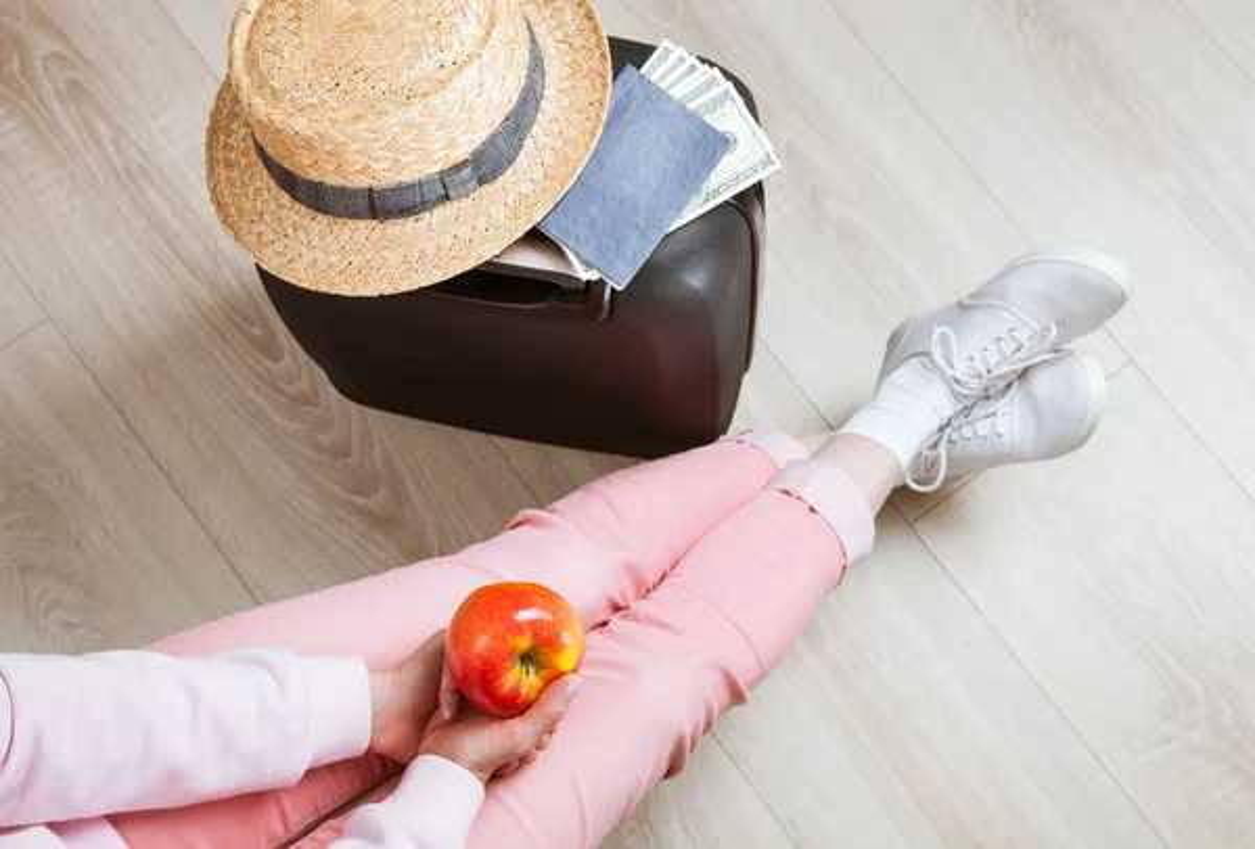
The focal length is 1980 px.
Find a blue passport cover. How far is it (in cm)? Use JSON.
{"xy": [634, 178], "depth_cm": 138.2}
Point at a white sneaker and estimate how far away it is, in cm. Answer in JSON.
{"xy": [1013, 320], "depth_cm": 160.0}
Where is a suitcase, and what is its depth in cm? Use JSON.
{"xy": [559, 339], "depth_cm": 144.6}
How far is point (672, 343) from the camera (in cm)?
143.2
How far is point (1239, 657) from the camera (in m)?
1.611
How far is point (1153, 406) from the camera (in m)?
1.662
